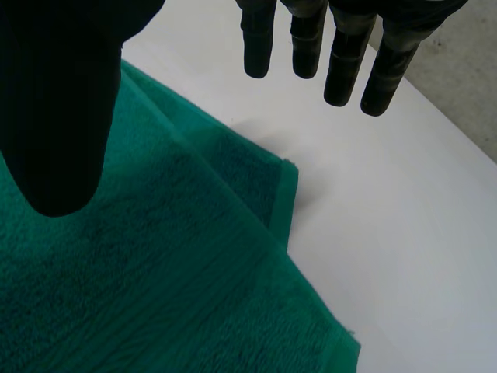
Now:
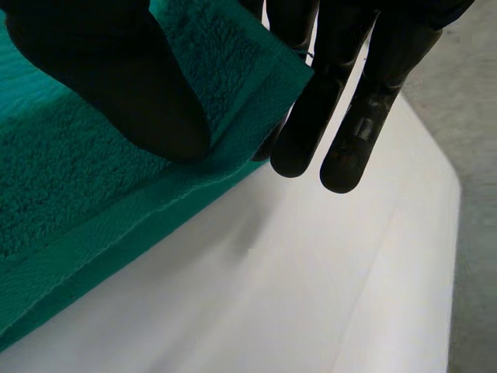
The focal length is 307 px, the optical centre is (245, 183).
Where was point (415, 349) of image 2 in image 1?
out of view
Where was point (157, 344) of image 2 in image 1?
out of view
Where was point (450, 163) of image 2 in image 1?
out of view
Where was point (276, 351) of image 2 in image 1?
out of view
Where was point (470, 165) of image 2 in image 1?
out of view
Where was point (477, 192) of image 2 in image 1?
out of view
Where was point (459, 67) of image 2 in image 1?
out of view
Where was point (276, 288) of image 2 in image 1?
out of view
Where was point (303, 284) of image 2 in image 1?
out of view
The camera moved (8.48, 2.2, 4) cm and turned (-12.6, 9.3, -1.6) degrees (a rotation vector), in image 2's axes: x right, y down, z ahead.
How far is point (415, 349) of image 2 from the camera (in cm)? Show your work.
In image 1: out of view, so can't triangulate
Depth by eye: about 28.0 cm
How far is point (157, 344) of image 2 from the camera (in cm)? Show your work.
In image 1: out of view, so can't triangulate
Depth by eye: about 16.0 cm
